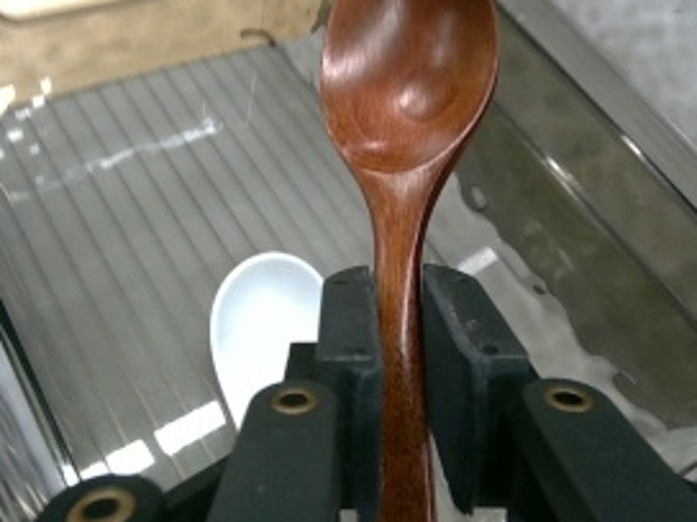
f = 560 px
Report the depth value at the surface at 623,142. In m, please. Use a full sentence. Seen from the camera, the surface at 623,142 lies at a depth of 0.184 m.
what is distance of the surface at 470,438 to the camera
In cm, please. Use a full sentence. The camera is separated from the surface at 470,438 by 7.5 cm.
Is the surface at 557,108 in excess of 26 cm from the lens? no
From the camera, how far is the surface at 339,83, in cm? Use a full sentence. The camera sees the surface at 339,83 at a depth of 11.5 cm.
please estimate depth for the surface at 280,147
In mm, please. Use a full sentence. Along the camera's viewing axis, the surface at 280,147 is 249 mm out.
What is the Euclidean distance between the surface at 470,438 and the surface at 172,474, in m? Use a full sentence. Going straight from the surface at 470,438 to the surface at 172,474 covers 0.131 m.
